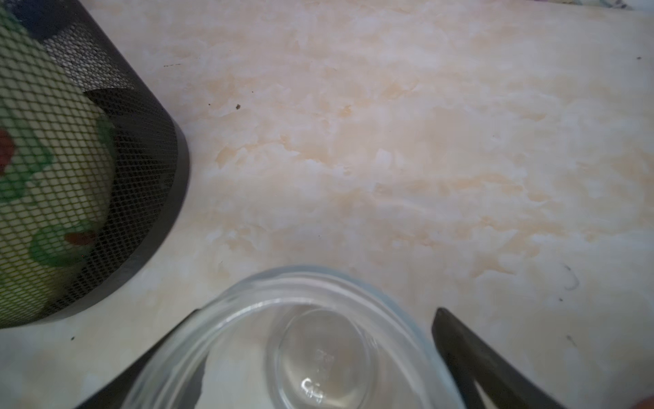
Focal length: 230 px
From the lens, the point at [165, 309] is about 15 cm away.
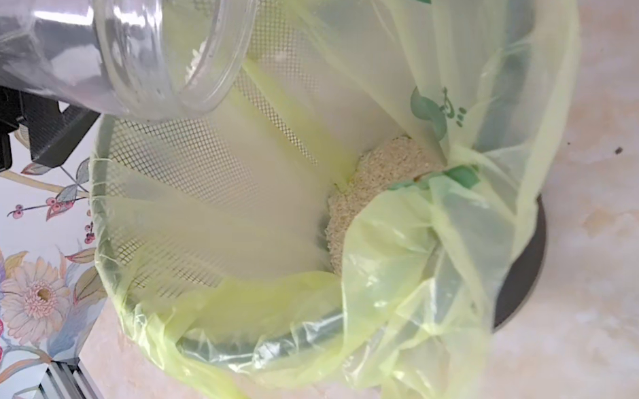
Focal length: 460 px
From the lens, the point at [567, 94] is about 15 cm away.
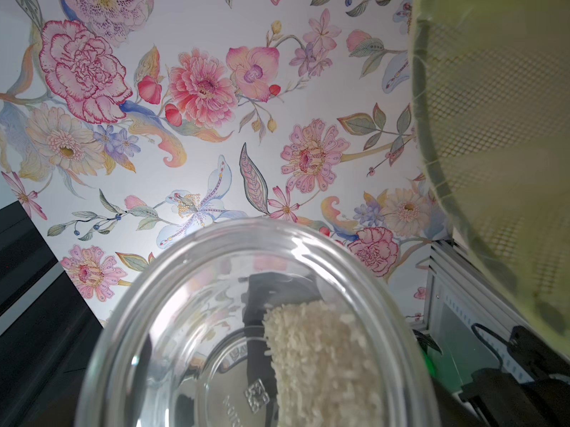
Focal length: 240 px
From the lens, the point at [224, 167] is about 51 cm away.
